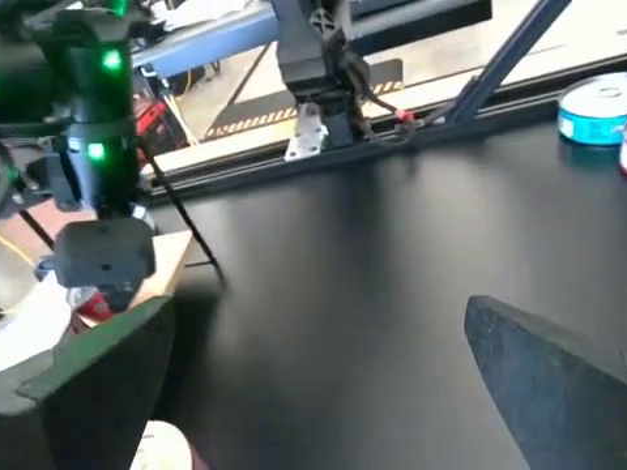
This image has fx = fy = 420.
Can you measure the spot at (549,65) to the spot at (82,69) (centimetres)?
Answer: 52.8 centimetres.
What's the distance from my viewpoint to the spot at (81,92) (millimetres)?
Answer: 249 millimetres.
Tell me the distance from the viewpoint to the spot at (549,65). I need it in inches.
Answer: 21.1 inches.
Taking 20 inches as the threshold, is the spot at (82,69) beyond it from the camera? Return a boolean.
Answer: False
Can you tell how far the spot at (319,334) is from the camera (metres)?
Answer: 0.357 metres.
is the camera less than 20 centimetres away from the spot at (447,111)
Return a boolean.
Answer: False
